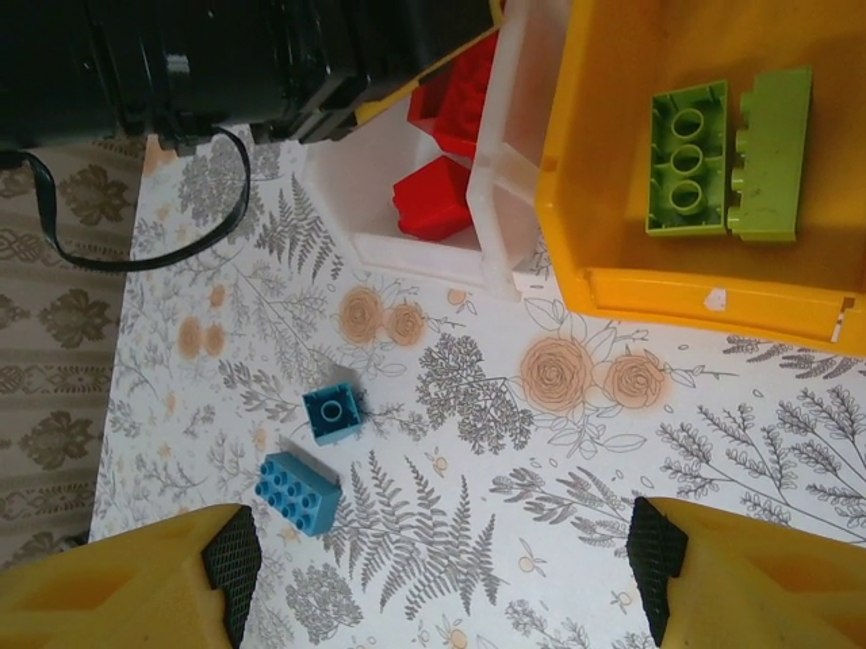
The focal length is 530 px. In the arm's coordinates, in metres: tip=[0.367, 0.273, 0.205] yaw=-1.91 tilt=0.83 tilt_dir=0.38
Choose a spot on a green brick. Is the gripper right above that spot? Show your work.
Green brick: at (771, 142)
Where the gripper would land: (678, 445)
Error right in the image ~ 0.051 m
Error up in the image ~ 0.119 m
Image right, in the arm's axes = (cos(yaw), sin(yaw)) = (cos(-1.91), sin(-1.91)) = (-0.333, -0.943)
Image up, in the arm's axes = (-sin(yaw), cos(yaw)) = (0.943, -0.333)
Move = error right * image right + error up * image up = 0.051 * (-0.333, -0.943) + 0.119 * (0.943, -0.333) = (0.095, -0.088) m
Goal = tip + move = (0.367, 0.273) + (0.095, -0.088) = (0.462, 0.185) m
Distance to move = sqrt(0.095**2 + (-0.088)**2) = 0.129 m
Lined up (within 0.02 m)? 0.129 >= 0.02, so no
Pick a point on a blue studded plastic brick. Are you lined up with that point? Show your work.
Blue studded plastic brick: at (292, 487)
Where the gripper would land: (678, 445)
Error right in the image ~ -0.245 m
Error up in the image ~ -0.034 m
Image right, in the arm's axes = (cos(yaw), sin(yaw)) = (cos(-1.91), sin(-1.91)) = (-0.333, -0.943)
Image up, in the arm's axes = (-sin(yaw), cos(yaw)) = (0.943, -0.333)
Move = error right * image right + error up * image up = -0.245 * (-0.333, -0.943) + (-0.034) * (0.943, -0.333) = (0.050, 0.242) m
Goal = tip + move = (0.367, 0.273) + (0.050, 0.242) = (0.417, 0.515) m
Distance to move = sqrt(0.050**2 + 0.242**2) = 0.247 m
Lined up (within 0.02 m)? 0.247 >= 0.02, so no
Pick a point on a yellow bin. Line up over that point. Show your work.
Yellow bin: at (799, 294)
Where the gripper would land: (678, 445)
Error right in the image ~ 0.054 m
Error up in the image ~ 0.057 m
Image right, in the arm's axes = (cos(yaw), sin(yaw)) = (cos(-1.91), sin(-1.91)) = (-0.333, -0.943)
Image up, in the arm's axes = (-sin(yaw), cos(yaw)) = (0.943, -0.333)
Move = error right * image right + error up * image up = 0.054 * (-0.333, -0.943) + 0.057 * (0.943, -0.333) = (0.036, -0.070) m
Goal = tip + move = (0.367, 0.273) + (0.036, -0.070) = (0.403, 0.203) m
Distance to move = sqrt(0.036**2 + (-0.070)**2) = 0.079 m
Lined up already (within 0.02 m)? 0.079 >= 0.02, so no
